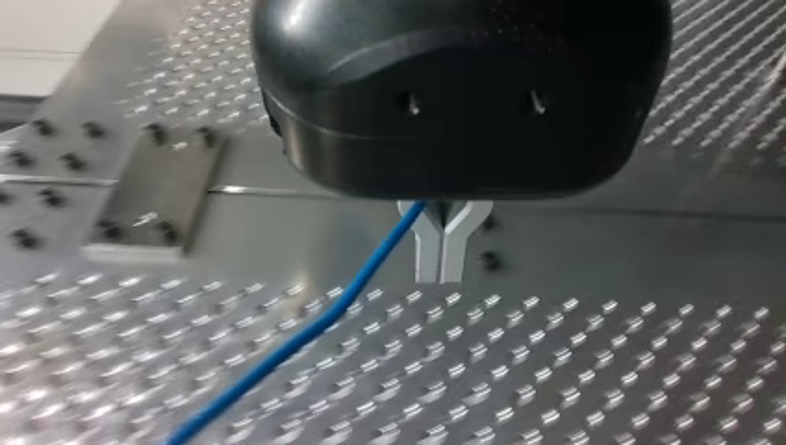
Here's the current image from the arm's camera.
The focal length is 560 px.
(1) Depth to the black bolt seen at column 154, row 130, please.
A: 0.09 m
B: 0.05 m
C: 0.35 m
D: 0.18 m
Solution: C
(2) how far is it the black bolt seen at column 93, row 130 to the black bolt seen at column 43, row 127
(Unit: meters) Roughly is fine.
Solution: 0.03 m.
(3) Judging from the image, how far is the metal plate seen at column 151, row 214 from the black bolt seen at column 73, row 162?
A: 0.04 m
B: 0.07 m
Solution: B
